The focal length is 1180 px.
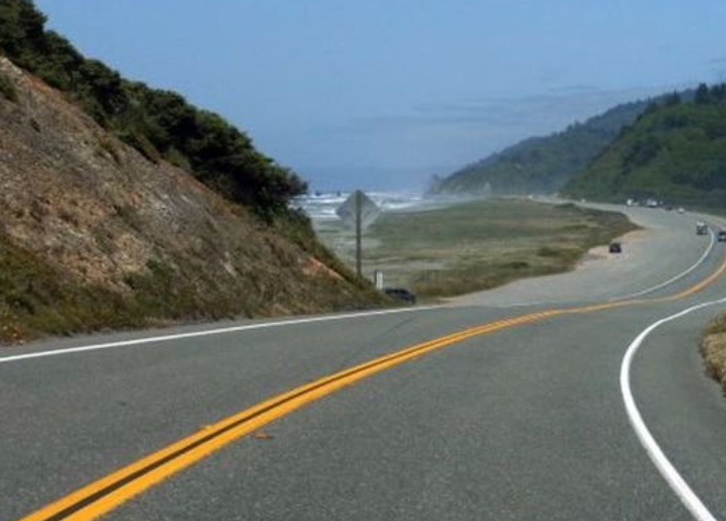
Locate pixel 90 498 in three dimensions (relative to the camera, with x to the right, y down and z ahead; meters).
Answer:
(-1.66, 1.45, 7.26)

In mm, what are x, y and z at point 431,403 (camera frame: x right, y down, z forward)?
(704, 1470, 12068)

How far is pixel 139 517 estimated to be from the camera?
687cm

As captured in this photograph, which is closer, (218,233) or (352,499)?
(352,499)

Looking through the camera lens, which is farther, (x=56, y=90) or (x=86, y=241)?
(x=56, y=90)

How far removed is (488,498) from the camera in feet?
25.4

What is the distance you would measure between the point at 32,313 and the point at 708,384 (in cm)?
983

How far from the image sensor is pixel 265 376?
13641 millimetres

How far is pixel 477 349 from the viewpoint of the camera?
61.9ft

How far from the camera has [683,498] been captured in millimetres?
7990

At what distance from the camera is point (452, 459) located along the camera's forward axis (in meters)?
9.07

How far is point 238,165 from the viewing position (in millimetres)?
37304

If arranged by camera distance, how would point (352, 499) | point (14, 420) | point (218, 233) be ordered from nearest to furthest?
point (352, 499) < point (14, 420) < point (218, 233)

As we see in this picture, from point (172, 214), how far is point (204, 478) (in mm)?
20675

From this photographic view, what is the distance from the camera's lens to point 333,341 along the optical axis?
18.8m

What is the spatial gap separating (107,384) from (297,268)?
22.3m

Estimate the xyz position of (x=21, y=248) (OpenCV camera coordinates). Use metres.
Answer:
(-5.79, -0.20, 20.22)

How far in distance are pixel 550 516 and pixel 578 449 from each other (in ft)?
8.43

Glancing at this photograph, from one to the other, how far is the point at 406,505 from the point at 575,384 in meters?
7.68

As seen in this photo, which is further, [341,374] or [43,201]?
[43,201]

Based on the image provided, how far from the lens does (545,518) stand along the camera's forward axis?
7.21 m

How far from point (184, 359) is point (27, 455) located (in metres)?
6.38

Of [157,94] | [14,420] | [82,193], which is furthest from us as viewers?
[157,94]
